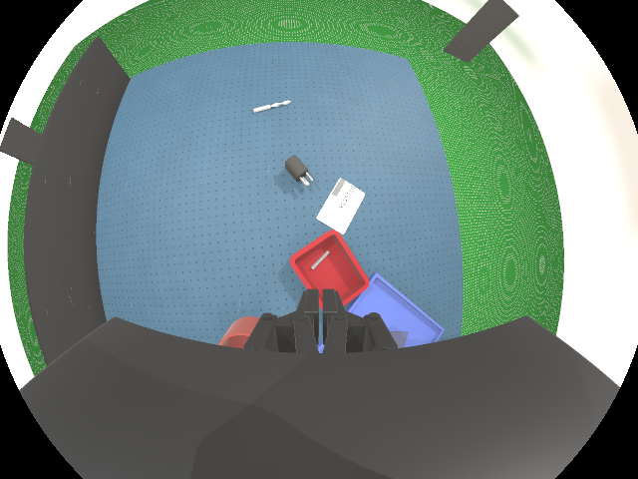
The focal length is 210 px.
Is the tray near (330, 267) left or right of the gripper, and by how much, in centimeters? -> From here, 1.6 centimeters right.
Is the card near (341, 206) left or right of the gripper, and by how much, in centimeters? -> From here, 3.6 centimeters right.
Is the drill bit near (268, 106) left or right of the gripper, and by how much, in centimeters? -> From here, 9.9 centimeters left.
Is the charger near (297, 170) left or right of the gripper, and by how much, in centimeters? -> From here, 3.6 centimeters left.
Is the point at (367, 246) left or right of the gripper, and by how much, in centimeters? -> From here, 8.2 centimeters right.
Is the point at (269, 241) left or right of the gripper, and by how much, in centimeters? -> From here, 8.2 centimeters left.
